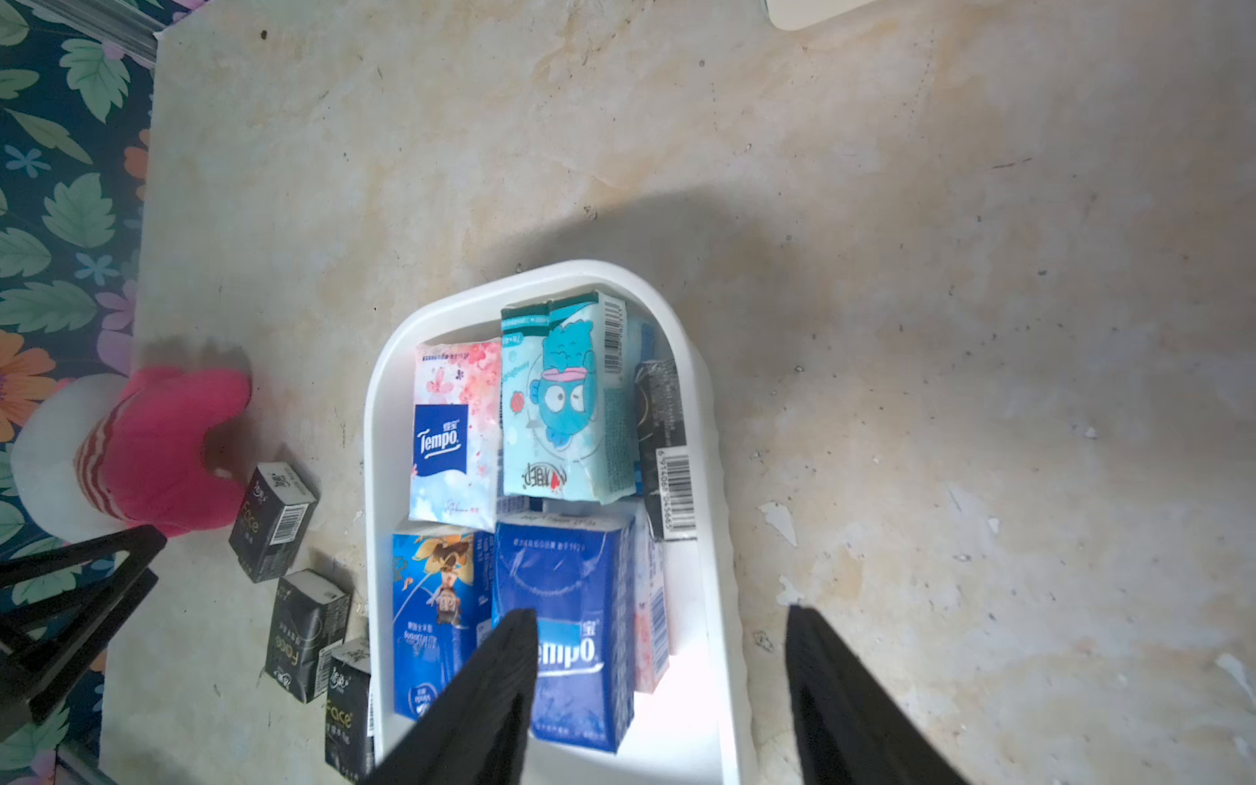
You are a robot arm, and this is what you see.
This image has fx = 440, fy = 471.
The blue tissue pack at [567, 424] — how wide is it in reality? 0.052 m
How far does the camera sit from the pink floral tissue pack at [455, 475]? 0.183 m
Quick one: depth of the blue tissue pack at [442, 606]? 0.179 m
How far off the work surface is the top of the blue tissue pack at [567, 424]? 0.066 m
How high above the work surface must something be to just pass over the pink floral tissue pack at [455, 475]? 0.065 m
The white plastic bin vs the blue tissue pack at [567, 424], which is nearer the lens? the blue tissue pack
